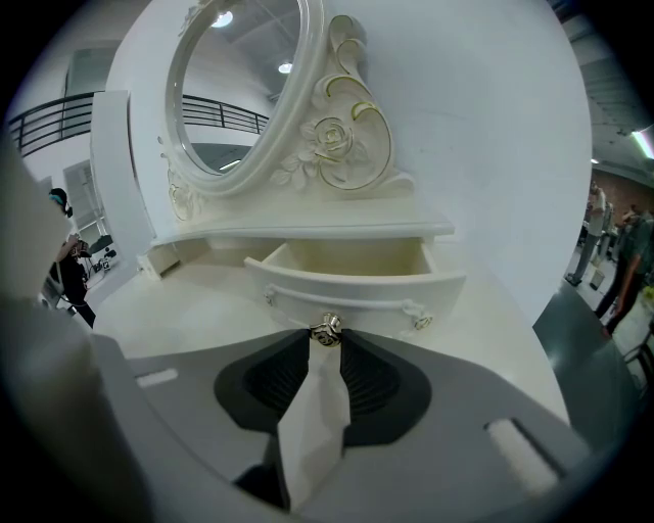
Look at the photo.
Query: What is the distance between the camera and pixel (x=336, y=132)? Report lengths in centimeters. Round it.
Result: approximately 19cm
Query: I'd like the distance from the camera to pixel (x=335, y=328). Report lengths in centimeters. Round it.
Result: approximately 10cm
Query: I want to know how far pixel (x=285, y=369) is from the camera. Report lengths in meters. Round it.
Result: approximately 0.07m
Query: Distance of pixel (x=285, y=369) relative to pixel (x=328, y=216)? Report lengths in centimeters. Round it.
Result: approximately 16cm
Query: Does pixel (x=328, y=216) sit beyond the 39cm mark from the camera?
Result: no
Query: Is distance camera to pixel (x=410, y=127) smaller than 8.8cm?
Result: no
